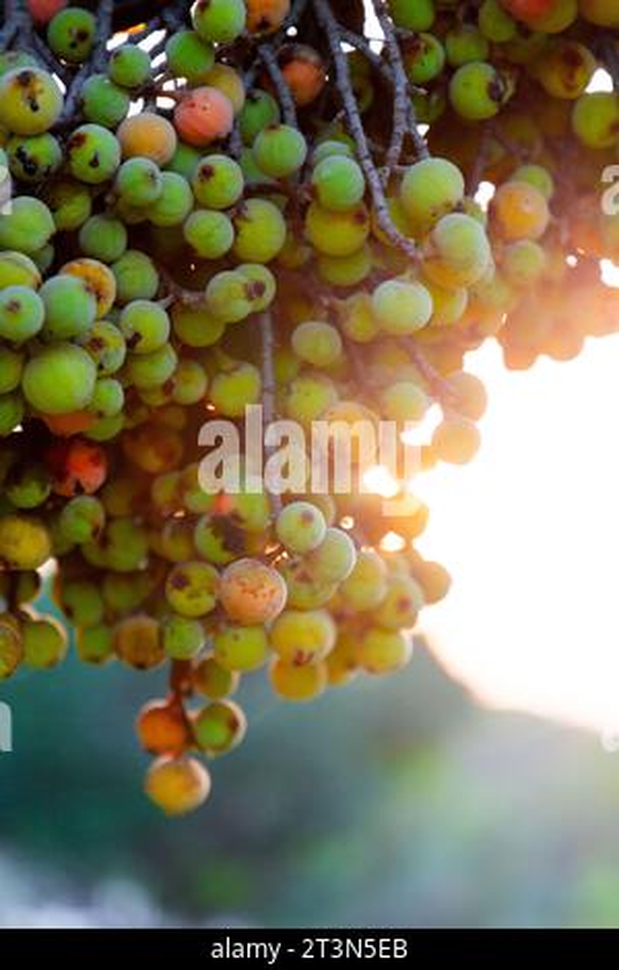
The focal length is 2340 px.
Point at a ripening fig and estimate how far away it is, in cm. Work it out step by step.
Pixel: (58, 378)
Edge pixels: (29, 401), (89, 358)
Size in the image = √((89 − 29)² + (401 − 358)²) = 74 px
True size ≈ 2.4 cm
Depth = focal length × true size ÷ size in the image = 2340 × 2.4 ÷ 74 = 75.9 cm
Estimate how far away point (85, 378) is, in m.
0.768
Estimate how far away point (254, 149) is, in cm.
81.5
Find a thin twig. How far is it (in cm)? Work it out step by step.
Pixel: (269, 389)
Edge pixels: (265, 310), (273, 514)
Size in the image = √((273 − 265)² + (514 − 310)²) = 204 px
True size ≈ 7.2 cm
Depth = focal length × true size ÷ size in the image = 2340 × 7.2 ÷ 204 = 82.6 cm
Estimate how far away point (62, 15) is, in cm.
81.6
